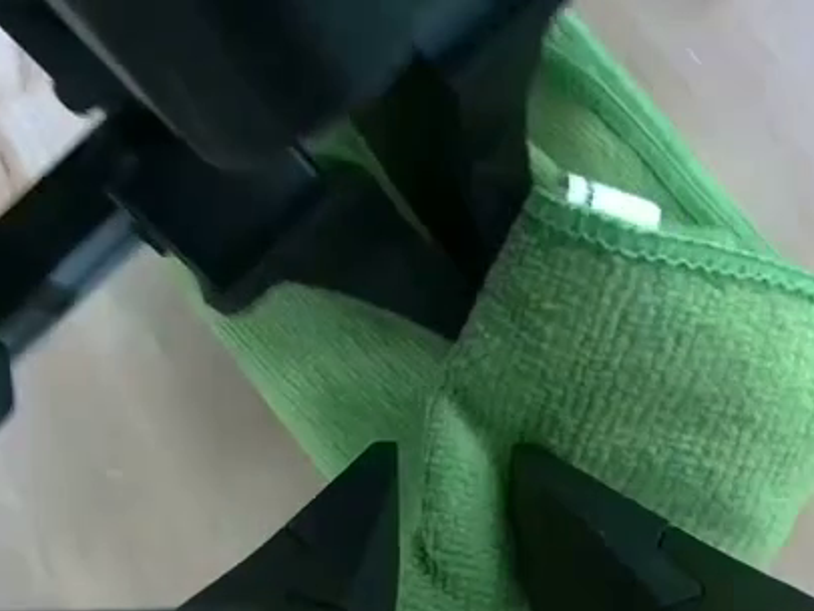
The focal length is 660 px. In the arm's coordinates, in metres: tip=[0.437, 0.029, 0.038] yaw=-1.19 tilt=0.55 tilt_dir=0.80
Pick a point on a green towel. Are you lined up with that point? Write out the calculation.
Green towel: pixel (674, 382)
Going straight down, the gripper lands at: (473, 473)
Error right in the picture ≈ 0.032 m
Error up in the picture ≈ 0.014 m
Picture right, in the arm's axes = (cos(yaw), sin(yaw)) = (cos(-1.19), sin(-1.19)) = (0.372, -0.928)
Picture up, in the arm's axes = (-sin(yaw), cos(yaw)) = (0.928, 0.372)
Move = error right × picture right + error up × picture up = 0.032 × (0.372, -0.928) + 0.014 × (0.928, 0.372) = (0.025, -0.024) m
New position = tip + move = (0.437, 0.029) + (0.025, -0.024) = (0.462, 0.005) m
Distance to move = √(0.025² + (-0.024)²) = 0.035 m
Lined up (within 0.02 m)? 0.035 ≥ 0.02, so no
